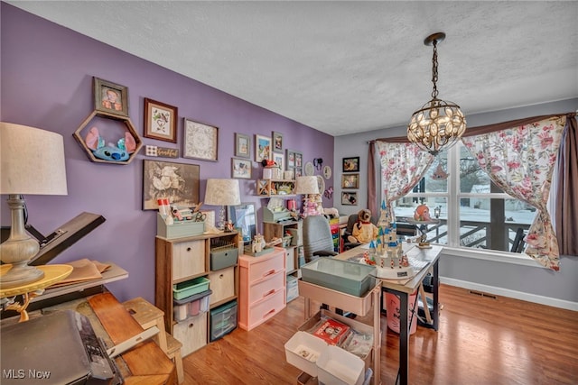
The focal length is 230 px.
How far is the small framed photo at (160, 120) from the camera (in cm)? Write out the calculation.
Opposite edges: (144, 98), (176, 142)
Real size ≈ 46.2 cm
Size in pixels = √((176 - 144)² + (142 - 98)²) = 54 px
Distance = focal length × real size / size in pixels = 230 × 46.2 / 54 = 196.8 cm
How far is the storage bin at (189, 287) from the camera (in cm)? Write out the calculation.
Opposite edges: (173, 293), (209, 282)
Real size ≈ 31.4 cm
Size in pixels = √((209 - 173)² + (293 - 282)²) = 38 px
Distance = focal length × real size / size in pixels = 230 × 31.4 / 38 = 190.1 cm
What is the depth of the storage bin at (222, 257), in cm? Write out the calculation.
Opposite edges: (210, 258), (237, 258)
Real size ≈ 25.1 cm
Size in pixels = 237 - 210 = 27 px
Distance = focal length × real size / size in pixels = 230 × 25.1 / 27 = 213.8 cm
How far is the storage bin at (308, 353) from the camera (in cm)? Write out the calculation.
Opposite edges: (298, 331), (315, 376)
Real size ≈ 29.1 cm
Size in pixels = √((315 - 298)² + (376 - 331)²) = 48 px
Distance = focal length × real size / size in pixels = 230 × 29.1 / 48 = 139.4 cm
